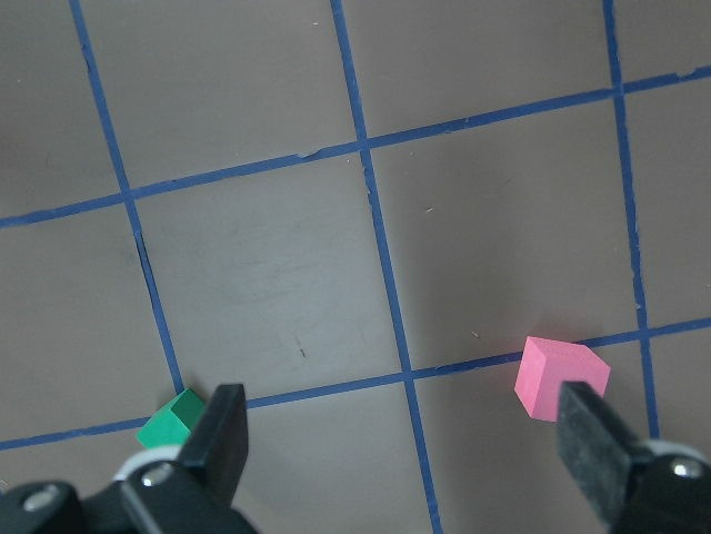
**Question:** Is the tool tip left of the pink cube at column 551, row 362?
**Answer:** Yes.

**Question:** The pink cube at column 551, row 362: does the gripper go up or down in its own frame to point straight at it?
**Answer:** down

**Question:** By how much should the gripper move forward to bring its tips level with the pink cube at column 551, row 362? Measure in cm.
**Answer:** 28.8

